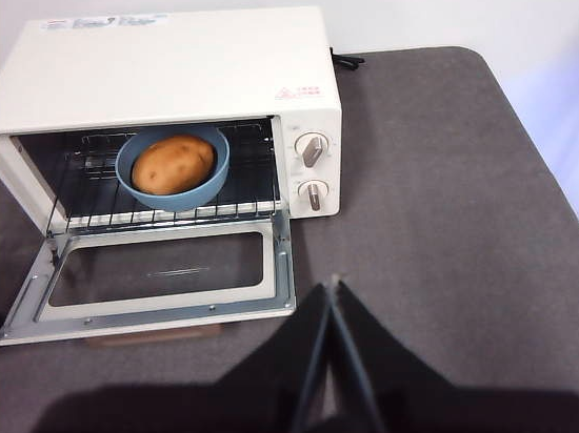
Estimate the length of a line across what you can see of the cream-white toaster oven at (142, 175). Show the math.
True span ≈ 35.5 cm
Edges: (3, 183), (340, 165)
Span in the image = √((340 - 3)² + (183 - 165)²) = 337 px
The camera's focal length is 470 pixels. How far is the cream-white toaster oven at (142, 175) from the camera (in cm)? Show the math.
Depth = focal length × true span / span in the image = 470 × 35.5 / 337 = 49.5 cm
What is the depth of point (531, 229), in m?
0.65
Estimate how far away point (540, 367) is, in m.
0.52
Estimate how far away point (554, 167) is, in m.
1.34
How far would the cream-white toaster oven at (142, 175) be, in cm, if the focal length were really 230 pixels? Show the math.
Depth = focal length × true span / span in the image = 230 × 35.5 / 337 = 24.2 cm
